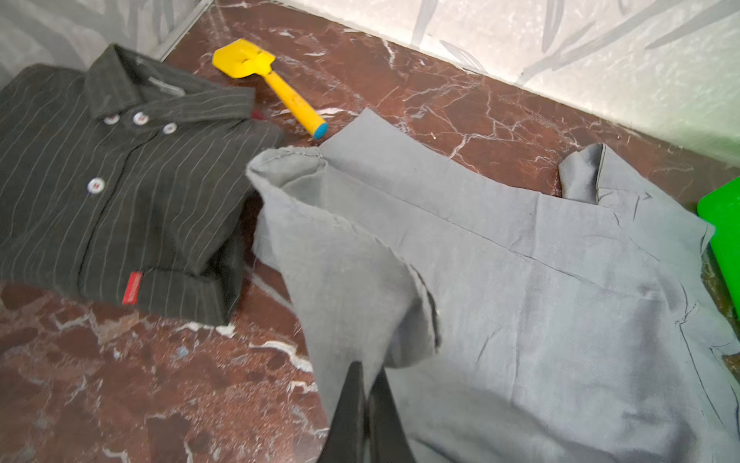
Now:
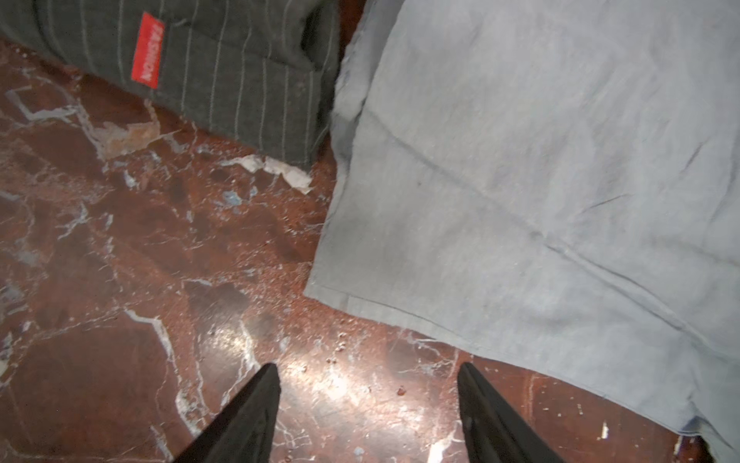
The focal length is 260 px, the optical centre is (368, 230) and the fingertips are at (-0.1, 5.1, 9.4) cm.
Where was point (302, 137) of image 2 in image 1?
[216, 312]
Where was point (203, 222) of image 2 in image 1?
[162, 372]
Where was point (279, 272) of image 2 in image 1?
[213, 398]
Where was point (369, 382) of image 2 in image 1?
out of view
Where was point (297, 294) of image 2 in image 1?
[226, 412]
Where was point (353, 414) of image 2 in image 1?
out of view
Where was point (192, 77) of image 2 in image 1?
[156, 292]
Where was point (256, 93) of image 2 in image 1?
[190, 293]
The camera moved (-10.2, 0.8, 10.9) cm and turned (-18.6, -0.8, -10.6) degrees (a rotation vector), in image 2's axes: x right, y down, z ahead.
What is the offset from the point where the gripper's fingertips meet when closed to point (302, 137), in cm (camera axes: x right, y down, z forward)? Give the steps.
Same point in image 1: (216, 312)
Lens distortion: small
Corrected for the turn = (216, 312) rotated by (18.6, 0.8, 10.6) degrees = (221, 198)
Shift in x = 221 - 302 = -81 px
Pixels from centre = 221 - 368 = -147 px
Depth = (focal length · move right - pixels from centre · move ahead) / shift = (260 · (-10.2) - (-147) · 10.9) / (-81) = (-2652 - (-1602.3)) / (-81) = -1049.7 / (-81) = 13.0 cm
Right of the camera ≈ -3.3 cm
Down from the camera ≈ -4.4 cm
Offset = (right, down, depth) - fingertips = (-3.3, -4.4, 13.0) - (-0.1, 5.1, 9.4) = (-3.2, -9.5, 3.6) cm
If I closed now, would that point be between the fingertips? no
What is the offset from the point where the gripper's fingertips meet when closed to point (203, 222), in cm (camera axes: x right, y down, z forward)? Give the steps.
Same point in image 1: (162, 372)
Lens distortion: small, but non-square pixels can throw off triangulation
Estimated depth ≈ 15.7 cm
Right of the camera = (x - centre x) · depth / focal length = (203 - 368) · 15.7 / 260 = -10.0 cm
Down from the camera = (y - centre y) · depth / focal length = (222 - 230) · 15.7 / 260 = -0.5 cm
Offset = (right, down, depth) - fingertips = (-10.0, -0.5, 15.7) - (-0.1, 5.1, 9.4) = (-9.9, -5.6, 6.3) cm
If I closed now, would that point be between the fingertips? no
